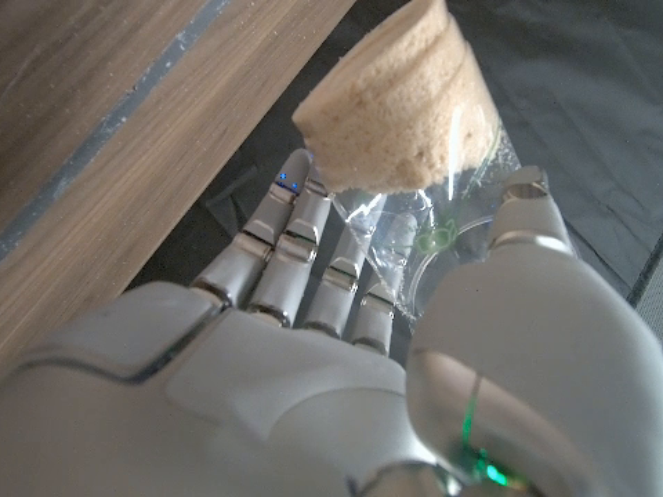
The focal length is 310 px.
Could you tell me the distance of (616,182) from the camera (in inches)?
25.61

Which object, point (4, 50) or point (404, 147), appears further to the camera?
point (4, 50)

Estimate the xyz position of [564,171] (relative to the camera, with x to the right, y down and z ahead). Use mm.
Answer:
(500, -151, 625)

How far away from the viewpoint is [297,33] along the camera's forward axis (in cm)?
40.1

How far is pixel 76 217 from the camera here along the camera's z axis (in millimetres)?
247

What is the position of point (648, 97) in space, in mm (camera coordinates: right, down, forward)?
(731, -322, 662)

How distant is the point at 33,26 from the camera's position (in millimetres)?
139

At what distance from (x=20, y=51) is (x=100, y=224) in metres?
0.168

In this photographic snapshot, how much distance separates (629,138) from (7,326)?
1.054m

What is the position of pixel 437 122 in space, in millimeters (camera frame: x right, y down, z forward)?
(31, -33, 87)

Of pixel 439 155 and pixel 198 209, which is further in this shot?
pixel 198 209

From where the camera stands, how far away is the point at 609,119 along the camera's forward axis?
2.115ft

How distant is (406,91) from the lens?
0.084 m

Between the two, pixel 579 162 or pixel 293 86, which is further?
pixel 579 162

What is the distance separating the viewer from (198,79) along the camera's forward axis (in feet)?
0.881

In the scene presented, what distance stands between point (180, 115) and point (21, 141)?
13.0 centimetres

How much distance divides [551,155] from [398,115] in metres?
0.711

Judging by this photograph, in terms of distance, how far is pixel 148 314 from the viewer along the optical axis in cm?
6.9

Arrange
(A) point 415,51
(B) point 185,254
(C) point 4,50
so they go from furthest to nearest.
(B) point 185,254, (C) point 4,50, (A) point 415,51

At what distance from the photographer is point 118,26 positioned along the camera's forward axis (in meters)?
0.172

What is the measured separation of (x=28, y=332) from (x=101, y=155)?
184 millimetres

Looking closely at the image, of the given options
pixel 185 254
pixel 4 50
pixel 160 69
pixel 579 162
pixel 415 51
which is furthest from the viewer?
pixel 579 162

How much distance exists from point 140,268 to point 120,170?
9.23 inches
